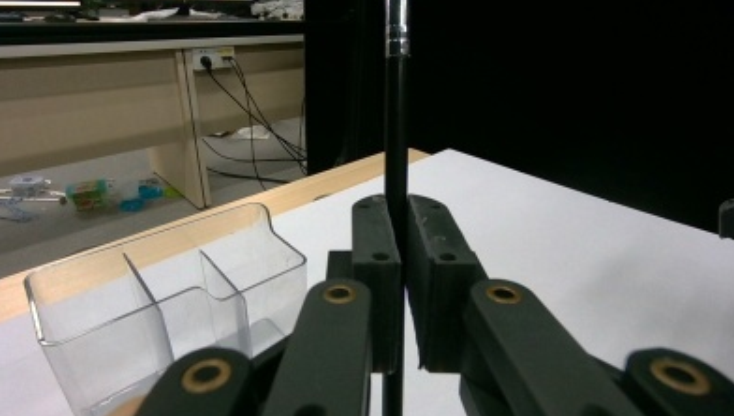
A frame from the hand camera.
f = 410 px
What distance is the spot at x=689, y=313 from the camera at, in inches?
roughly 13.6 inches
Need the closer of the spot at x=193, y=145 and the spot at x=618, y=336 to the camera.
the spot at x=618, y=336
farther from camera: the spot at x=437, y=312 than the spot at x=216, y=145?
no
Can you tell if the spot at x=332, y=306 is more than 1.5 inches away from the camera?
yes
